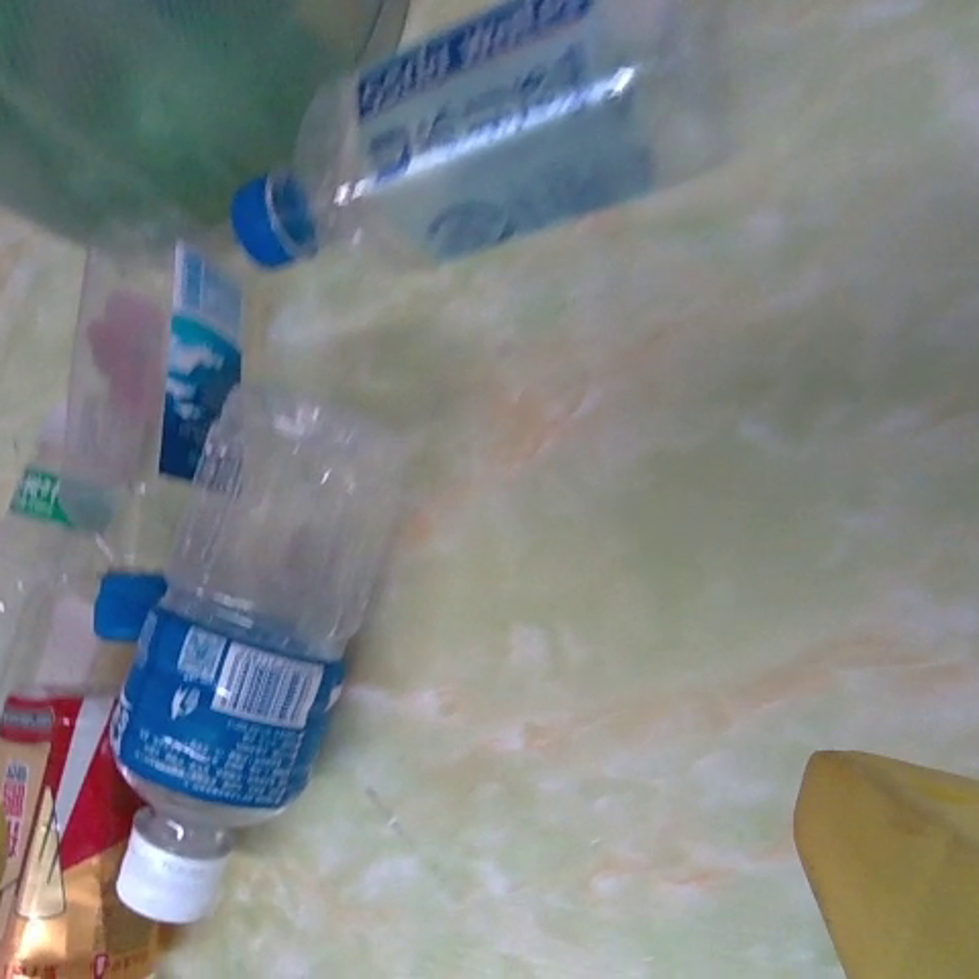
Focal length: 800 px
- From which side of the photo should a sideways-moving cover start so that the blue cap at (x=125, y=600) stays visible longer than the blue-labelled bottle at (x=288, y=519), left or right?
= right
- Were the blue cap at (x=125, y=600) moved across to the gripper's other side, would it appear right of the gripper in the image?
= yes
